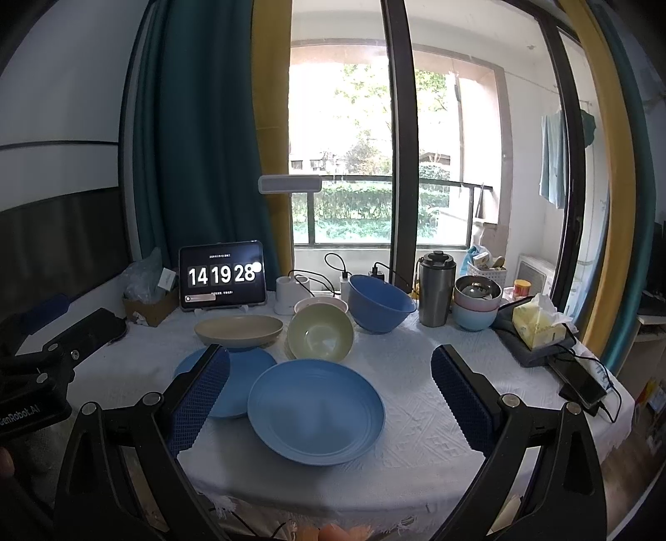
### does the point at (277, 369) exceed 6.3 inches in distance from the camera
Reply YES or NO.
YES

### If you stretched a string from the beige dish at (238, 330) straight to the point at (269, 164), how long would it be? Round it.
roughly 17 inches

### what is distance of the tablet at (222, 275) to the camera
Round it.
roughly 26 inches

### Along the viewing direction, how far away is the blue plate at (316, 409)? Round it.
roughly 13 inches

### What's the distance from my viewpoint to the point at (408, 430)? Round it.
roughly 12 inches

### Estimate the real-world distance between the tablet at (222, 275) and the steel flask at (436, 294). Round it.
roughly 22 inches

### Is the distance from the camera to the point at (473, 84) greater than the distance to the white-clothed table at (437, 416)? Reply YES or NO.
YES

